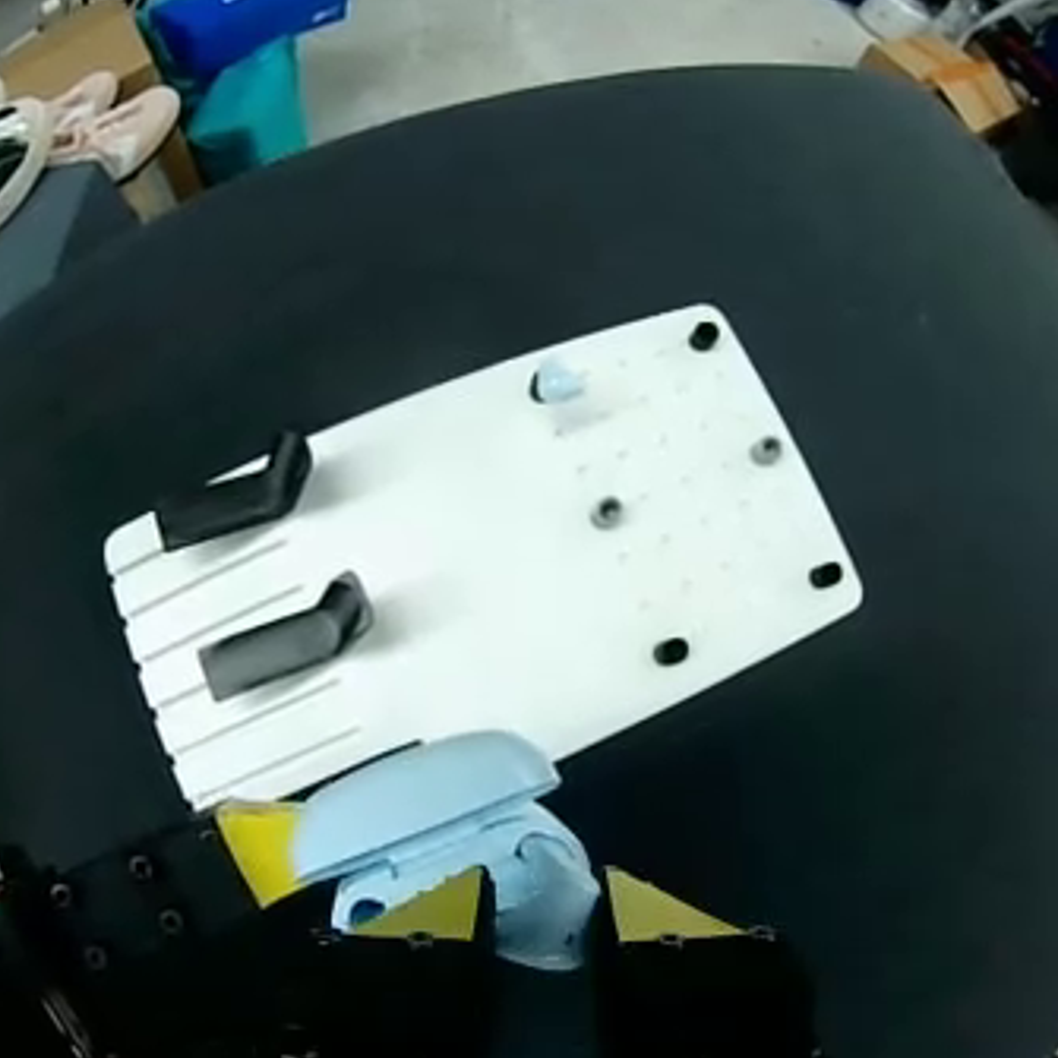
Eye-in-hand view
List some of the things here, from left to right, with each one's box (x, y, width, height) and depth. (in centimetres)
pink shoe: [47, 85, 133, 98], 47.4 cm
white plastic board: [104, 306, 758, 503], 26.2 cm
black plastic handle: [158, 430, 155, 120], 23.0 cm
black plastic handle: [199, 575, 174, 126], 21.6 cm

